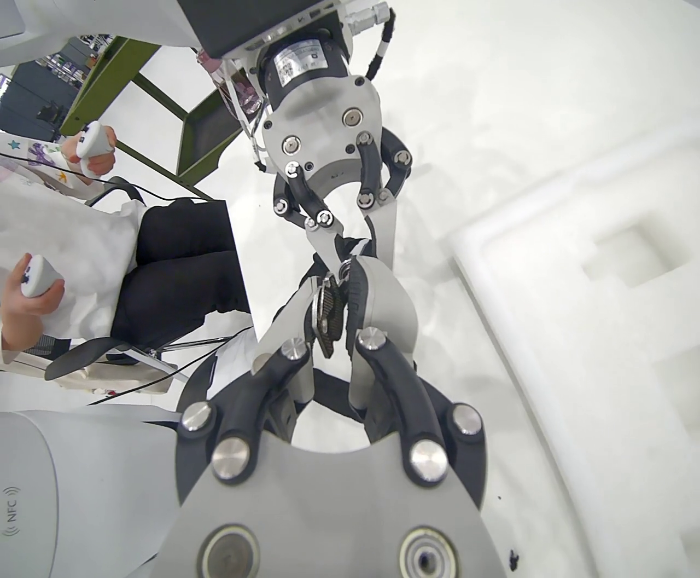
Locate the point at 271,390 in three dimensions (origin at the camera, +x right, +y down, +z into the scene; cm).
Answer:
(-2.0, 3.2, 7.6)

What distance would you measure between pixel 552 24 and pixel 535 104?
0.364 ft

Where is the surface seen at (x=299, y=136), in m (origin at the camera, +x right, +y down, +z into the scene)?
(-0.024, -0.086, 0.153)

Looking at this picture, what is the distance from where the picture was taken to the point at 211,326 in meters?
0.98

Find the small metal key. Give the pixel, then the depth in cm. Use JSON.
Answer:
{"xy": [326, 312], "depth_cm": 11.4}

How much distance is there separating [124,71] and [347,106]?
2.821 feet

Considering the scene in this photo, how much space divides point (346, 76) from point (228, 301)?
543 mm

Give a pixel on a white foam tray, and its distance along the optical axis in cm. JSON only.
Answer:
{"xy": [590, 305], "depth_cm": 16.5}

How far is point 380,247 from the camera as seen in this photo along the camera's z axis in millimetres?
146

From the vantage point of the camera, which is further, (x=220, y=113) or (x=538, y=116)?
(x=220, y=113)

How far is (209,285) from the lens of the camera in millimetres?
577

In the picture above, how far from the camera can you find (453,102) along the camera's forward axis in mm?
287

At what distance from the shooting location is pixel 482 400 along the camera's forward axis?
0.21m

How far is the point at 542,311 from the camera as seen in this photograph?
0.580ft

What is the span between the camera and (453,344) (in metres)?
0.23

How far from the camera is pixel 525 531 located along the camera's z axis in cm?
17.6

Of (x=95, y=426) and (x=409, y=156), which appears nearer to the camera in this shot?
(x=409, y=156)

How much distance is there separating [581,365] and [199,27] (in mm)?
253

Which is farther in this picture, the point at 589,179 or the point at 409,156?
the point at 589,179
